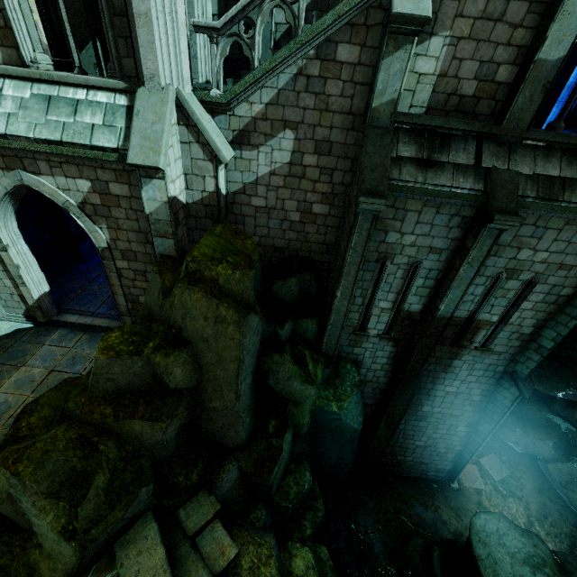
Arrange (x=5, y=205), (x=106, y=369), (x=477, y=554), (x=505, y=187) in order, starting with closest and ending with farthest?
(x=106, y=369) < (x=505, y=187) < (x=5, y=205) < (x=477, y=554)

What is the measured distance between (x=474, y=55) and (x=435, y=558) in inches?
627

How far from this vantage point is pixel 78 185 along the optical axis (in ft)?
24.1

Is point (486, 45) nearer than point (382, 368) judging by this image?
Yes

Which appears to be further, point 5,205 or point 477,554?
point 477,554

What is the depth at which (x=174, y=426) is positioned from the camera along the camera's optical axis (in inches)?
254

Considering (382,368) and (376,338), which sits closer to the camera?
(376,338)

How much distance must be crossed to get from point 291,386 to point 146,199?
6093 mm

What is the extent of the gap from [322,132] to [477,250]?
16.5 feet

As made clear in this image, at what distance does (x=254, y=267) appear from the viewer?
732cm

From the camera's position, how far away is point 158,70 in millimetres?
6102

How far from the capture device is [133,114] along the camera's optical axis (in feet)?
20.7

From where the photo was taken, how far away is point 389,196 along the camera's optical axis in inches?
288

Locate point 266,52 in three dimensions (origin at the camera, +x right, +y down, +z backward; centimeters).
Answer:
(-64, -684, -837)

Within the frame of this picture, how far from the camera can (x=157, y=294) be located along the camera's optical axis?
714cm

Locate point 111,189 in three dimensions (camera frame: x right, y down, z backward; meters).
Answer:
(-4.51, -2.51, -7.34)

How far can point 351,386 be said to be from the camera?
10.5 m

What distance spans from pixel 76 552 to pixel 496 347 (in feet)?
40.7

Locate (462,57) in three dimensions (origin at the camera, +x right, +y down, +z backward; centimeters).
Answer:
(387, -513, -639)

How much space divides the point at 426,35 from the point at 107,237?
9.26 metres

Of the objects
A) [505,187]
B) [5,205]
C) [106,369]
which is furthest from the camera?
[5,205]

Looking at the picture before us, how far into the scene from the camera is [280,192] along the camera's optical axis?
333 inches

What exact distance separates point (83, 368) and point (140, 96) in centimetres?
798
